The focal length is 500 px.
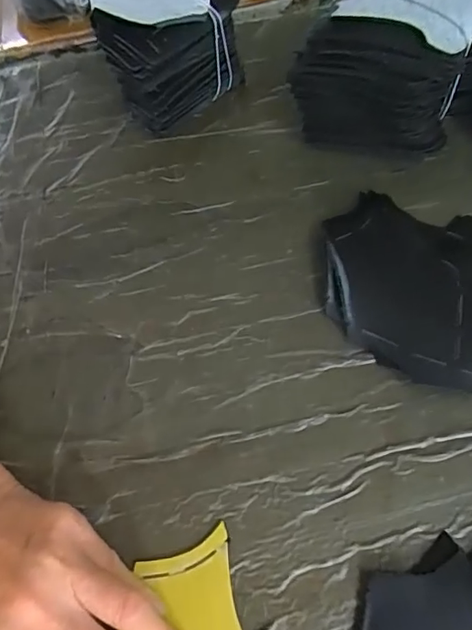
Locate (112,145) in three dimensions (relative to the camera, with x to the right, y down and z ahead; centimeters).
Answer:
(-11.0, -15.2, 44.1)

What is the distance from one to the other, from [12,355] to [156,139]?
225 mm

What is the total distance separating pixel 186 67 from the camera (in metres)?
0.398

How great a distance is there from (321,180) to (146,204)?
14.5 cm

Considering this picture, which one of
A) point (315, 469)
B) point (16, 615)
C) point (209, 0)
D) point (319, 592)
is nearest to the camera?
point (16, 615)

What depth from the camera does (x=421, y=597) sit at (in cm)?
26.1

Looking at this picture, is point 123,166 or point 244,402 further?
point 123,166

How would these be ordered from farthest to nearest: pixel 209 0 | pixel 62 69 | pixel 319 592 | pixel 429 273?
pixel 62 69
pixel 209 0
pixel 429 273
pixel 319 592

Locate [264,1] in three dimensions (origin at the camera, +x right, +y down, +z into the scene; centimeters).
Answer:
(3.3, -36.0, 56.2)

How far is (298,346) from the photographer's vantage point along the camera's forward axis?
1.111 feet

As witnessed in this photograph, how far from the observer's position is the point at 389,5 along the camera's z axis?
0.367 m

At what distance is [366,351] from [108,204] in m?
0.232

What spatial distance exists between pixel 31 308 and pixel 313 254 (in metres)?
0.208

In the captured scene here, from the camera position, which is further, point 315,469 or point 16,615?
point 315,469

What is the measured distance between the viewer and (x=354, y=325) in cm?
33.6

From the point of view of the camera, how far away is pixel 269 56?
48.4 cm

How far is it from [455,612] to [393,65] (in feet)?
1.126

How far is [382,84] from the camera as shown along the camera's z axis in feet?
1.226

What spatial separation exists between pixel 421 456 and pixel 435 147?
24.1 centimetres

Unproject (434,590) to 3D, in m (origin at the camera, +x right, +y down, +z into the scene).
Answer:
(0.099, 0.138, 0.262)

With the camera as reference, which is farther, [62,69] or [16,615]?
[62,69]

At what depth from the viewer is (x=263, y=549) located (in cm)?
28.0

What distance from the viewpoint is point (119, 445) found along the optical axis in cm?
30.9
